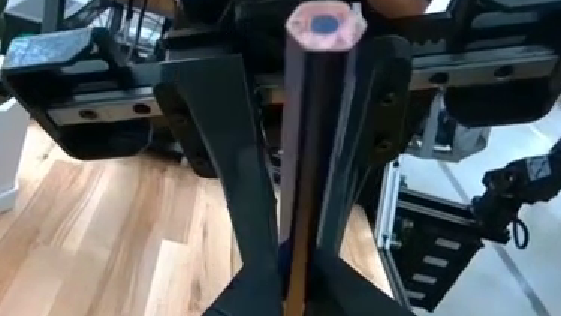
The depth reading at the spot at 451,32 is 6.3 inches.
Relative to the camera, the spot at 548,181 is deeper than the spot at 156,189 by 5.6 inches.
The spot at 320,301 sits 3.3 inches from the camera.
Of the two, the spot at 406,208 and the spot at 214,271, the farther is the spot at 406,208.
